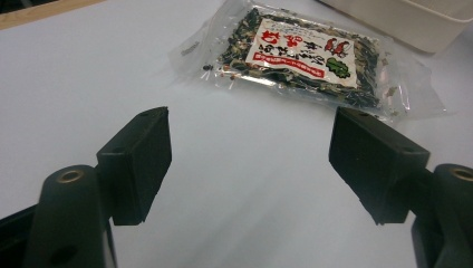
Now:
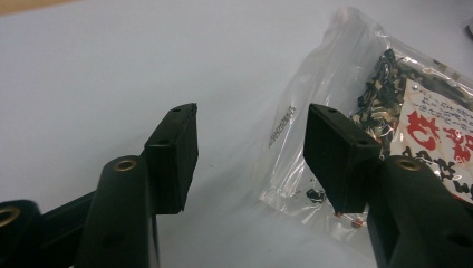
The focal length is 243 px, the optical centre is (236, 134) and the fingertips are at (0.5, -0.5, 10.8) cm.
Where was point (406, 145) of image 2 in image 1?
[260, 44]
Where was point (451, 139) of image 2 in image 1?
[286, 38]
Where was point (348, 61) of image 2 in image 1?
[228, 15]
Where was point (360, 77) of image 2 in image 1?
[235, 21]
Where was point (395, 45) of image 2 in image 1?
[258, 5]
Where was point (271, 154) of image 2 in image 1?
[184, 58]
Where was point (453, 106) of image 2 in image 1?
[291, 26]
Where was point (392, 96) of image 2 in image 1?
[253, 26]
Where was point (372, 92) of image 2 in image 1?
[241, 26]
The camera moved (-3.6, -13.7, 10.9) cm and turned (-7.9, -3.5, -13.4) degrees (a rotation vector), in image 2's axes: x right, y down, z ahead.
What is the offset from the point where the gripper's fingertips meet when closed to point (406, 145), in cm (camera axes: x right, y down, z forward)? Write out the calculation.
In image 1: (260, 44)
Lens distortion: small
Without the rotation = (260, 44) rotated by (7.9, 3.5, 13.4) degrees = (303, 13)
Parallax in y = 13 - 145 = -132 px
Pixels from centre = 13 - 134 = -121 px
Depth = (focal length × move down - pixels from centre × move ahead) / parallax = (243 × (-13.7) - (-121) × 10.9) / (-132) = (-3329.1 - (-1318.9)) / (-132) = -2010.2 / (-132) = 15.2 cm
Right of the camera ≈ 10.8 cm
Down from the camera ≈ 0.7 cm
From the fingertips = (right, down, depth) - fingertips = (10.8, 0.7, 15.2) - (0.5, -0.5, 10.8) = (10.3, 1.2, 4.4) cm
Between the fingers? no
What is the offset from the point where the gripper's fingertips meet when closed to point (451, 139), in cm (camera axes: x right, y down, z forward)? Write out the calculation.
In image 1: (286, 38)
Lens distortion: small
Without the rotation = (286, 38) rotated by (7.9, 3.5, 13.4) degrees = (332, 13)
Parallax in y = 13 - 139 = -126 px
Pixels from centre = 13 - 134 = -121 px
Depth = (focal length × move down - pixels from centre × move ahead) / parallax = (243 × (-13.7) - (-121) × 10.9) / (-126) = (-3329.1 - (-1318.9)) / (-126) = -2010.2 / (-126) = 16.0 cm
Right of the camera = (x - centre x) × depth / focal length = (451 - 236) × 16.0 / 243 = 14.2 cm
Down from the camera = (y - centre y) × depth / focal length = (139 - 134) × 16.0 / 243 = 0.3 cm
From the fingertips = (right, down, depth) - fingertips = (14.2, 0.3, 16.0) - (0.5, -0.5, 10.8) = (13.7, 0.8, 5.2) cm
Between the fingers? no
